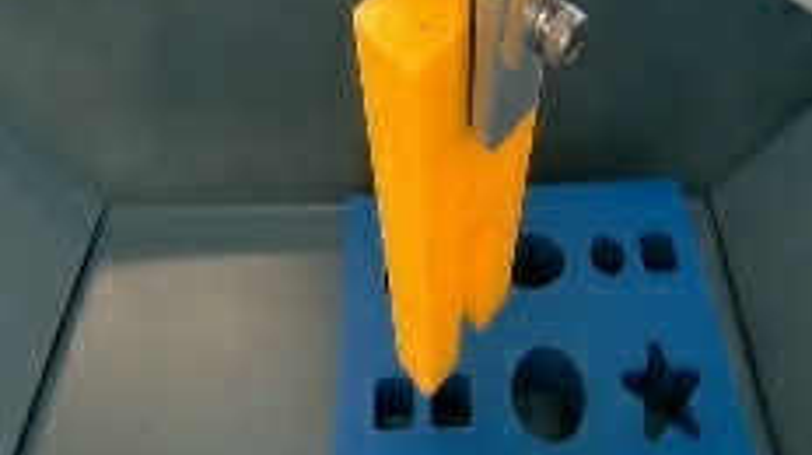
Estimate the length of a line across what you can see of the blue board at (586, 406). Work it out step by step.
Physical size ≈ 22.6 cm
Edge pixels: (337, 406), (736, 406)
Size in the image = 736 − 337 = 399 px
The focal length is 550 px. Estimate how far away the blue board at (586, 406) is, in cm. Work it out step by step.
Depth = focal length × physical size / size in the image = 550 × 22.6 / 399 = 31.2 cm
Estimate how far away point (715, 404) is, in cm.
30.7
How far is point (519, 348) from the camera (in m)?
0.33
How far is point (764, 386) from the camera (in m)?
0.35
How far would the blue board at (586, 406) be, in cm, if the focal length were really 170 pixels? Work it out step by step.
Depth = focal length × physical size / size in the image = 170 × 22.6 / 399 = 9.6 cm
